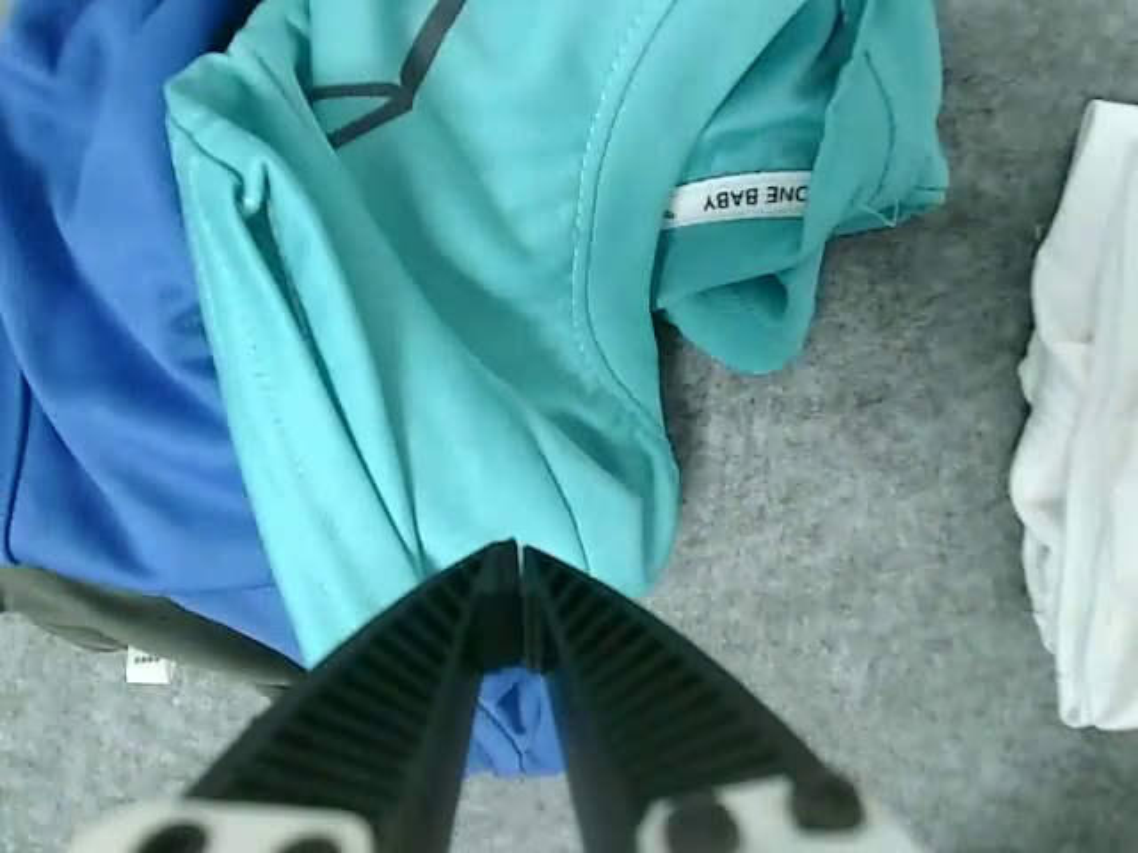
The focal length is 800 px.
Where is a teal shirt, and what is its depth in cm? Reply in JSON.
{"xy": [429, 185], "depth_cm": 14.8}
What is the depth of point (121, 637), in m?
0.211
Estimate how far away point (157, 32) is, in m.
0.141
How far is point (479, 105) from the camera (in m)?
0.151
